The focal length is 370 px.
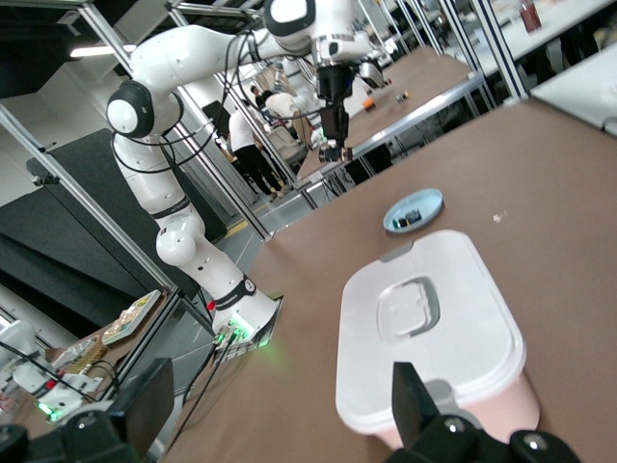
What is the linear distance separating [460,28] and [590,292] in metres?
1.683

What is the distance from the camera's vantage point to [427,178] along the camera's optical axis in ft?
4.034

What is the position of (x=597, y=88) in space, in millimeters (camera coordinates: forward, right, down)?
(1050, 813, -411)

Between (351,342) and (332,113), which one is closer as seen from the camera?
(351,342)

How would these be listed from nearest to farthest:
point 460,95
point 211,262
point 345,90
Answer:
1. point 345,90
2. point 211,262
3. point 460,95

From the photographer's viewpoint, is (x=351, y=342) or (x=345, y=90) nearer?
(x=351, y=342)

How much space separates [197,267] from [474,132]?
1.036 metres

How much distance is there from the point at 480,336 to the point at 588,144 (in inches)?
28.45

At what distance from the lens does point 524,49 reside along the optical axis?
178.9cm

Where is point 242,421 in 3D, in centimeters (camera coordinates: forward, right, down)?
(80.0, -14.8, 40.5)

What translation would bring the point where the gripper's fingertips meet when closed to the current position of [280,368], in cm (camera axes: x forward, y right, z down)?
(70.7, -6.1, 25.7)

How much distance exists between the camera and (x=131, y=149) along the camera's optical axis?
0.844 m

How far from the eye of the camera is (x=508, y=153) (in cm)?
105.2

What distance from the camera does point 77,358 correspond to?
1.800 m

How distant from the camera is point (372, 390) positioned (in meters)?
0.437

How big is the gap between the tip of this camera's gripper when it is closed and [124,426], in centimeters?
6.9

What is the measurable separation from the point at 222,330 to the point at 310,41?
78.6cm

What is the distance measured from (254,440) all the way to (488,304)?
53.6 centimetres

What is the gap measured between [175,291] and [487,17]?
1813 millimetres

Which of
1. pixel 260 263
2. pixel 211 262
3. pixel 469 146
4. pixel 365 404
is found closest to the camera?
pixel 365 404

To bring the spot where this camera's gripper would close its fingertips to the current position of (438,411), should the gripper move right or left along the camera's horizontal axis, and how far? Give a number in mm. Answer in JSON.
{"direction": "right", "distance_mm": 51}

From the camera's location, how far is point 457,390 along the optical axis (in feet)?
1.235

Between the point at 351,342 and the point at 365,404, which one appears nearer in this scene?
the point at 365,404

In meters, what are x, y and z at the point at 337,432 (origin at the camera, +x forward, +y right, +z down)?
(0.629, 0.046, 0.338)

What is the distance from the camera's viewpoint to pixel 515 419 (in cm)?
41.7

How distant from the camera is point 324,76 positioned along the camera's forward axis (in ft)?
2.258

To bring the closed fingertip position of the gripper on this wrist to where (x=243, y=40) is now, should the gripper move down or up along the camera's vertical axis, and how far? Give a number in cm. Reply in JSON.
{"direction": "up", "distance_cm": 45.2}
